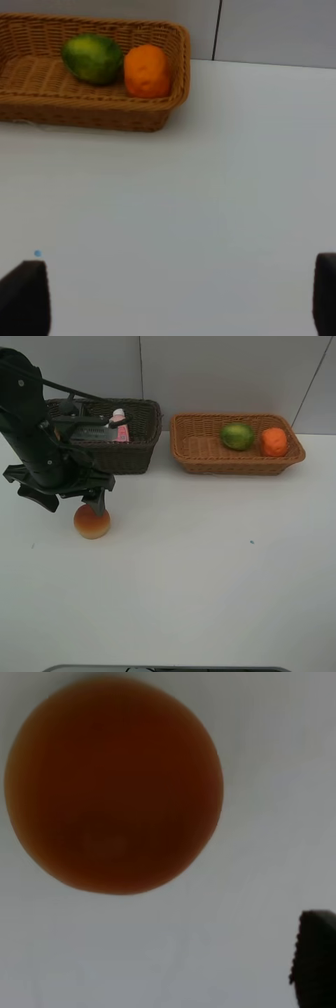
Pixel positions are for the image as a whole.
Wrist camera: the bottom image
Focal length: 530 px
Input: From this photo, how wide is the peach @ (114, 784) (cm)? Number only.
Output: 6.4
